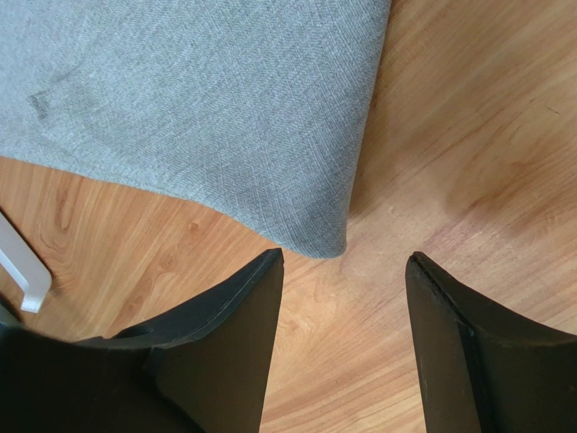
how far sideways is the cloth at x=190, y=100 from the tool tip
left by 8.4 centimetres
Along the direction of approach, how far does the cloth at x=190, y=100 lie ahead of the tips?
10.0 centimetres
